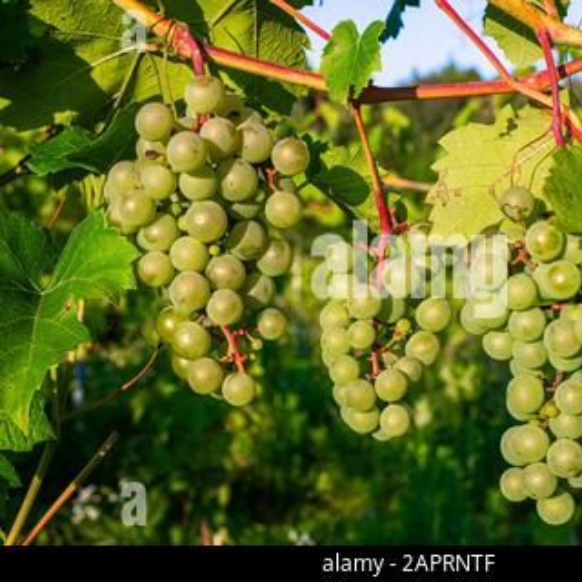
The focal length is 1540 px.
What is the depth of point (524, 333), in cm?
61.2
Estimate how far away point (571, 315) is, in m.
0.60
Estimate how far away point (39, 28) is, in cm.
70.0
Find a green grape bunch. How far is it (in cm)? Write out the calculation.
Position in the image: (555, 357)
Endpoints: (530, 193), (566, 521)
Span in the image = √((566 - 530)² + (521 - 193)²) = 330 px
Actual span ≈ 13.2 cm
Depth = focal length · actual span / span in the image = 1540 · 13.2 / 330 = 61.6 cm
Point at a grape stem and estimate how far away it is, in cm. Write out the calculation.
Position in the image: (375, 195)
Endpoints: (357, 102), (381, 286)
Span in the image = √((381 - 357)² + (286 - 102)²) = 186 px
Actual span ≈ 7.6 cm
Depth = focal length · actual span / span in the image = 1540 · 7.6 / 186 = 62.9 cm
